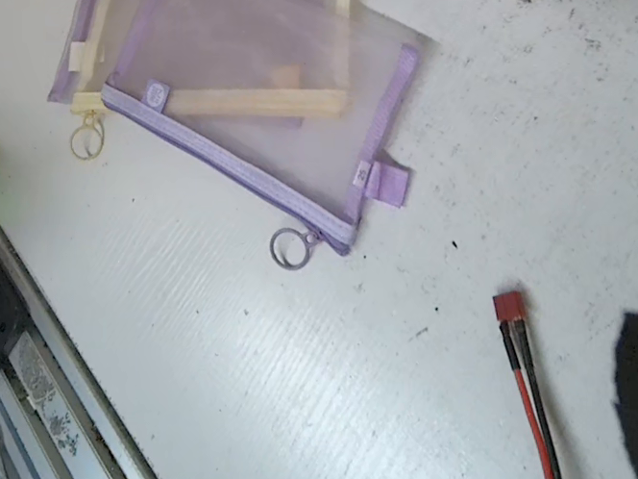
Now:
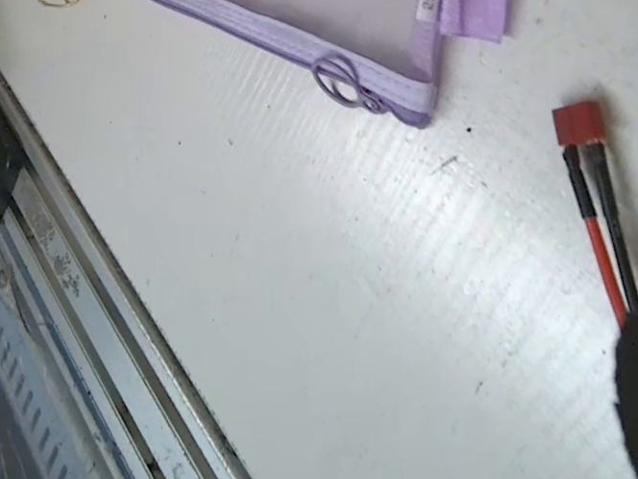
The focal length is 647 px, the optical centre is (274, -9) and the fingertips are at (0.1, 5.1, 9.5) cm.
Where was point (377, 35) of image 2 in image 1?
[323, 188]
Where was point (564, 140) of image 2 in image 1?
[501, 316]
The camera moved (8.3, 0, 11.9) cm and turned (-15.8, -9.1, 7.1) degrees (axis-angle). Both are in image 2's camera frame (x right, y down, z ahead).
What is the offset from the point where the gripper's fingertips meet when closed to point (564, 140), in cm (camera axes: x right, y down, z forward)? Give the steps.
In image 1: (501, 316)
Lens distortion: small
With the camera's turn undone = (501, 316) rotated by (15.8, 9.1, -7.1) degrees = (626, 95)
Shift in x = 626 - 564 = 62 px
Pixels from centre = 626 - 274 = 352 px
Depth = (focal length · move right - pixels from centre · move ahead) / shift = (647 · 8.3 - 352 · 11.9) / 62 = (5370.1 - 4188.8) / 62 = 1181.3 / 62 = 19.1 cm
Right of the camera ≈ 8.5 cm
Down from the camera ≈ 4.1 cm
Offset = (right, down, depth) - fingertips = (8.5, 4.1, 19.1) - (0.1, 5.1, 9.5) = (8.4, -1.0, 9.6) cm
Would closing now pinch that exact spot? no
